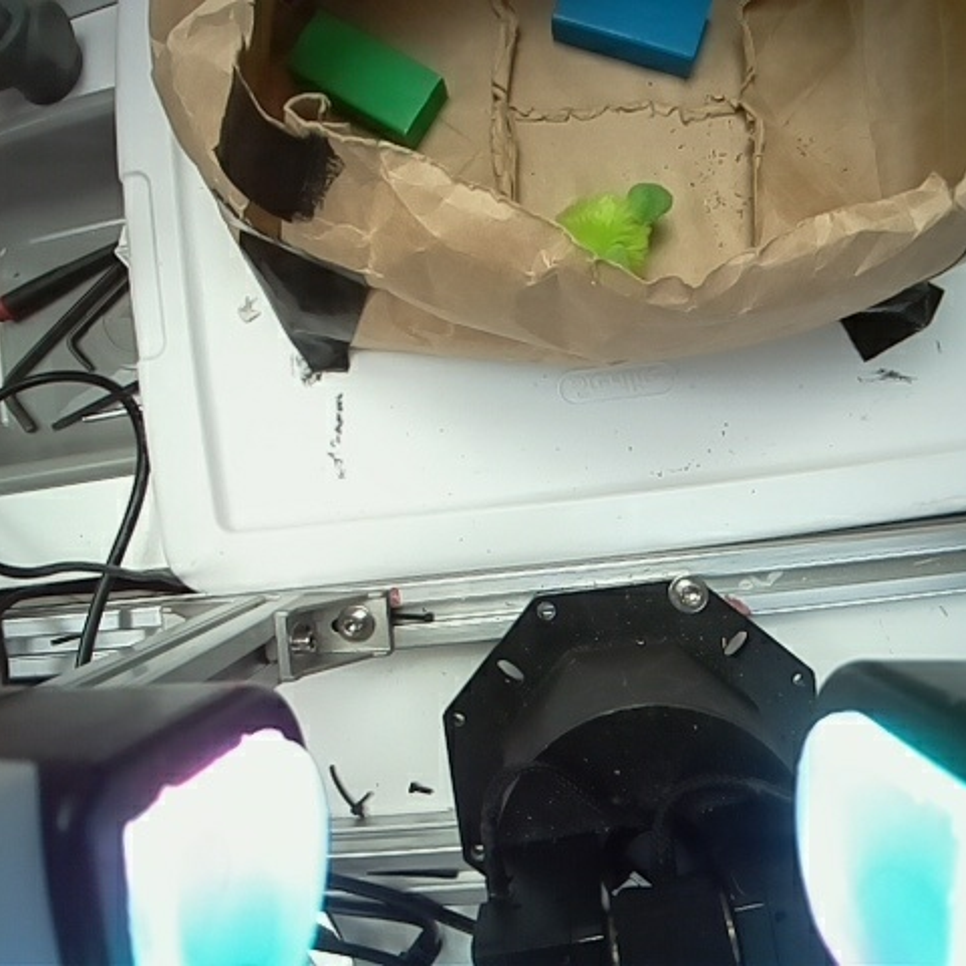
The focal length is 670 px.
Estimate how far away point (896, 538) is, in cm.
27.8
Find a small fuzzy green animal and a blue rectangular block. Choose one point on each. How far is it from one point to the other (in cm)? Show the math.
Small fuzzy green animal: at (610, 226), depth ≈ 25.0 cm
Blue rectangular block: at (655, 35), depth ≈ 26.7 cm
Offset in the image plane ≈ 9.2 cm
Depth offset = 26.7 − 25.0 = 1.7 cm
Distance = √(offset in the image plane² + depth offset²) = √(9.2² + 1.7²) = 9.4 cm
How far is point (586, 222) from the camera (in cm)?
25.1
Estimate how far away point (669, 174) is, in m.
0.285
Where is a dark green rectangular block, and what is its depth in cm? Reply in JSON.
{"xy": [373, 81], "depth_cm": 26.9}
